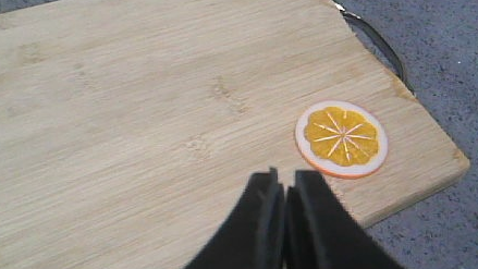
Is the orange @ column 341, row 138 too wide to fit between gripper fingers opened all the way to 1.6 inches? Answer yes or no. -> yes
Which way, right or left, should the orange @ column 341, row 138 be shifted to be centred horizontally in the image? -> left
